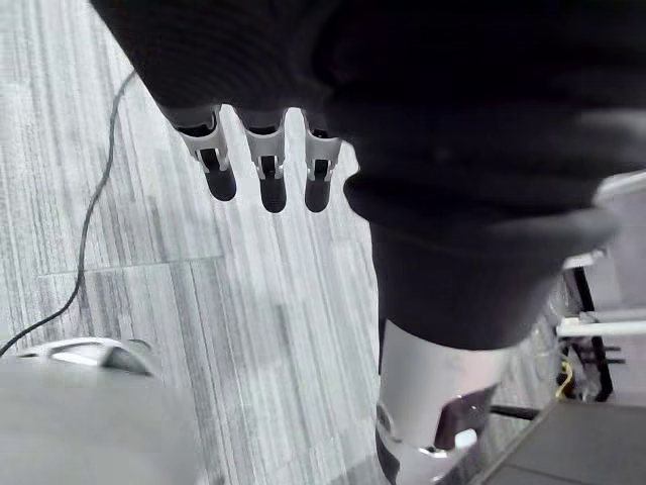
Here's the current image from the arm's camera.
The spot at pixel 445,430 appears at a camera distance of 2.9 in.
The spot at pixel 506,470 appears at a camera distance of 28.3 in.
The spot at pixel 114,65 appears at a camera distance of 23.2 in.
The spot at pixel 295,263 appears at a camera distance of 29.8 in.
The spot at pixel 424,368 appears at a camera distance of 2.8 in.
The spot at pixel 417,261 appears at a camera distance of 2.4 in.
